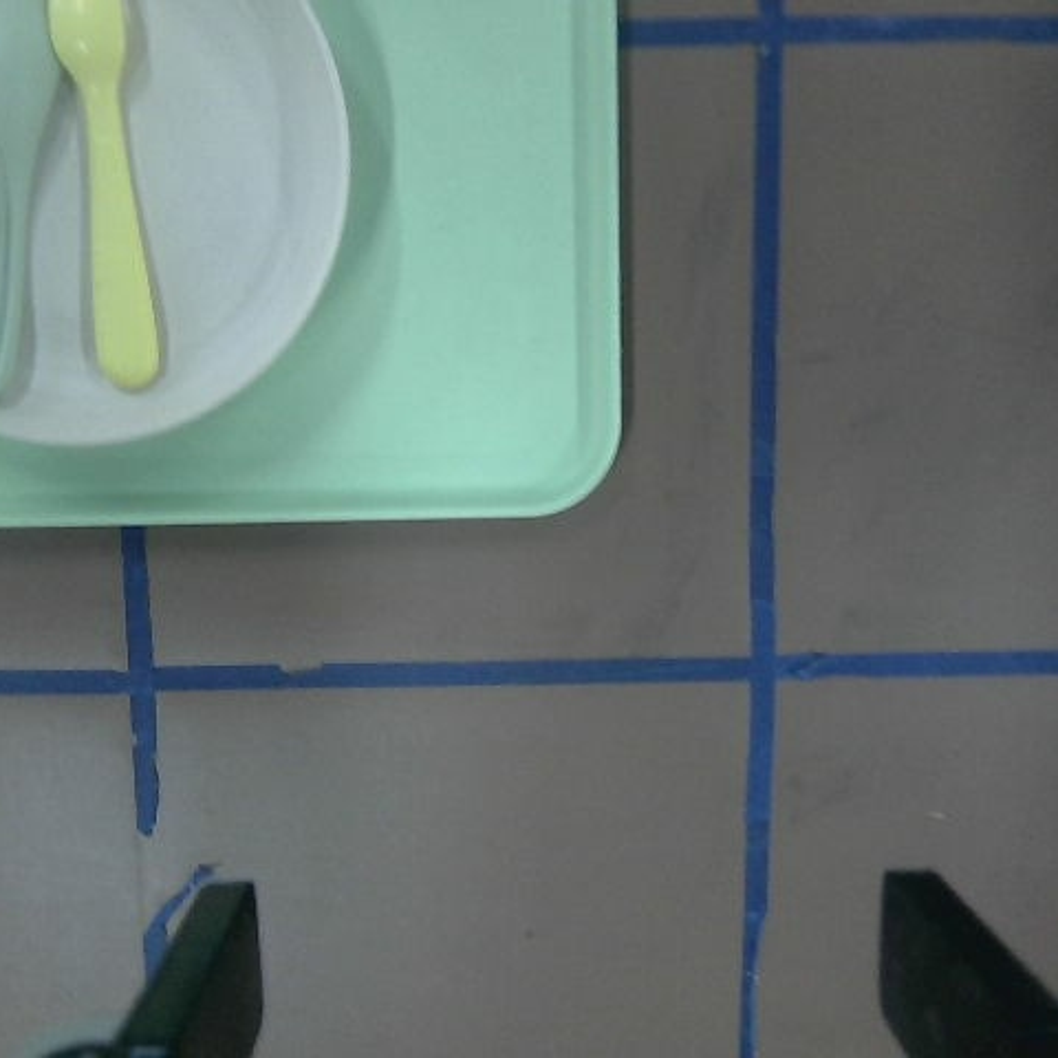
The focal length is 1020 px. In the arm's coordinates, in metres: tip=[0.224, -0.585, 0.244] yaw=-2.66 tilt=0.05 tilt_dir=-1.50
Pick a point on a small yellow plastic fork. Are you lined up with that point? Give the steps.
Small yellow plastic fork: at (93, 45)
Where the gripper would land: (510, 646)
Offset right in the picture ≈ -0.143 m
Offset up in the picture ≈ 0.219 m
Picture right, in the arm's axes = (cos(yaw), sin(yaw)) = (cos(-2.66), sin(-2.66)) = (-0.886, -0.463)
Picture up, in the arm's axes = (-sin(yaw), cos(yaw)) = (0.463, -0.886)
Move = offset right × picture right + offset up × picture up = -0.143 × (-0.886, -0.463) + 0.219 × (0.463, -0.886) = (0.228, -0.128) m
New position = tip + move = (0.224, -0.585) + (0.228, -0.128) = (0.452, -0.713) m
Length of the move = √(0.228² + (-0.128)²) = 0.261 m
Lined up (within 0.02 m)? 0.261 ≥ 0.02, so no
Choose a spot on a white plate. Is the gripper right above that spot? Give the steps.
White plate: at (234, 104)
Where the gripper would land: (510, 646)
Offset right in the picture ≈ -0.097 m
Offset up in the picture ≈ 0.202 m
Picture right, in the arm's axes = (cos(yaw), sin(yaw)) = (cos(-2.66), sin(-2.66)) = (-0.886, -0.463)
Picture up, in the arm's axes = (-sin(yaw), cos(yaw)) = (0.463, -0.886)
Move = offset right × picture right + offset up × picture up = -0.097 × (-0.886, -0.463) + 0.202 × (0.463, -0.886) = (0.179, -0.134) m
New position = tip + move = (0.224, -0.585) + (0.179, -0.134) = (0.403, -0.719) m
Length of the move = √(0.179² + (-0.134)²) = 0.224 m
Lined up (within 0.02 m)? 0.224 ≥ 0.02, so no
